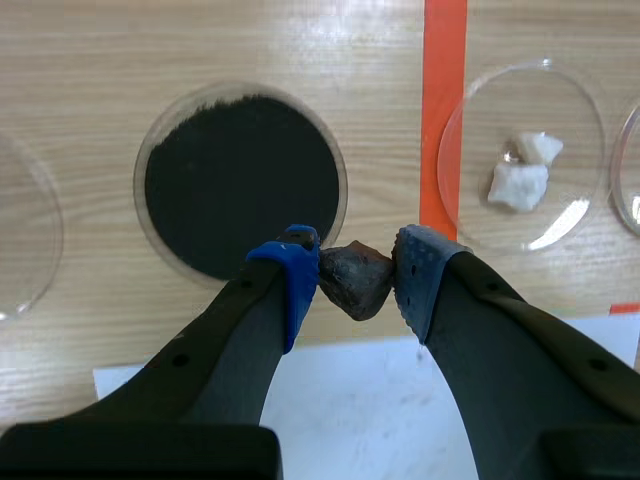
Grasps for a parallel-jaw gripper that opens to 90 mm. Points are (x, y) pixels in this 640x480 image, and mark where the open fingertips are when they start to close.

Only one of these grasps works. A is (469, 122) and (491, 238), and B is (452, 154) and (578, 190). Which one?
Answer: B

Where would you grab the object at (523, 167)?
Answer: [[472, 161], [561, 180]]

